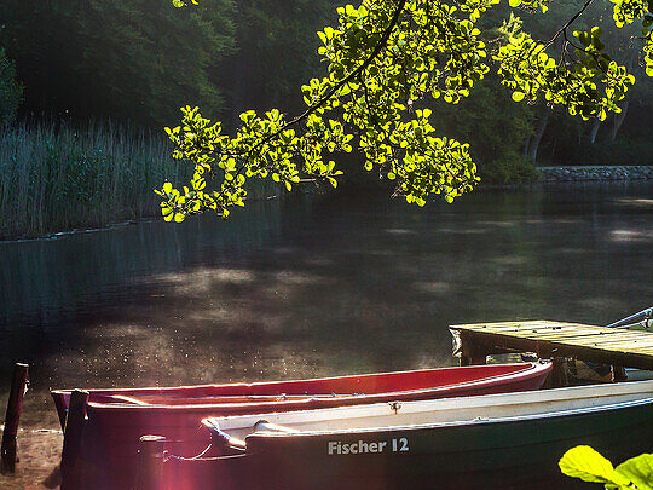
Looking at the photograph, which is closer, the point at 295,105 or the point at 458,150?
the point at 458,150

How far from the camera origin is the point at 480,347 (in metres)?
15.1

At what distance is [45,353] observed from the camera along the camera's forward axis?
19285mm

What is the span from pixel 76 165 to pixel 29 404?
19.1 meters

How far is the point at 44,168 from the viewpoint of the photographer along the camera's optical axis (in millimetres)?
31515

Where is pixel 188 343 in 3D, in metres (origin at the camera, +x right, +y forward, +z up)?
(-2.44, 20.47, -1.73)

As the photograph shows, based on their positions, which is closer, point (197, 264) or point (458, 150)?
point (458, 150)

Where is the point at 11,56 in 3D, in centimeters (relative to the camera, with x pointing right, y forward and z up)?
(-1274, 4749, 764)

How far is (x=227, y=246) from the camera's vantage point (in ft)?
118

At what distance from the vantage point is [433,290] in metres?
26.2

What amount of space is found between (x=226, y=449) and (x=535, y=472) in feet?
9.32

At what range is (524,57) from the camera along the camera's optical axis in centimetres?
523

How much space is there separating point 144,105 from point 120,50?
109 inches

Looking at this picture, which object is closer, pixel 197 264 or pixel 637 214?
pixel 197 264

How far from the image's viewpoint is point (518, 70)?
5196 millimetres

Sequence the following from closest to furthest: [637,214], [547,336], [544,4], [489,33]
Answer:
[544,4] < [547,336] < [637,214] < [489,33]

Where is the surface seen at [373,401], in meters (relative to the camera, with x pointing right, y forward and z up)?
(0.47, 11.58, -1.57)

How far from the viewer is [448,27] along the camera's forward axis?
17.5 ft

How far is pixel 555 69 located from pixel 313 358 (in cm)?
1414

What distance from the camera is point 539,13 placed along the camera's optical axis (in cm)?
6377

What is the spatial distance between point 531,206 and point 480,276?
22.3 metres

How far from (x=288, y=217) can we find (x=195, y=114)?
40007 mm

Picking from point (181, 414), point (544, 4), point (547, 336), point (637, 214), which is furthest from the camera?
point (637, 214)
